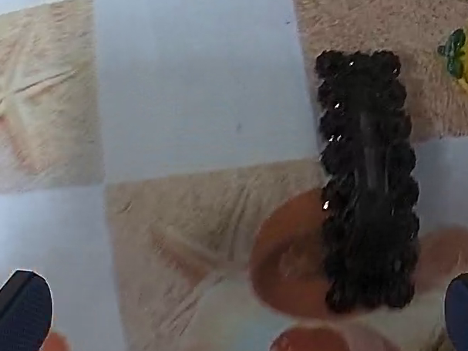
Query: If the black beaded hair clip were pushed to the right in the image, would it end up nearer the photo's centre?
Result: no
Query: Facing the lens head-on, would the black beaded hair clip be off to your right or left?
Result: left
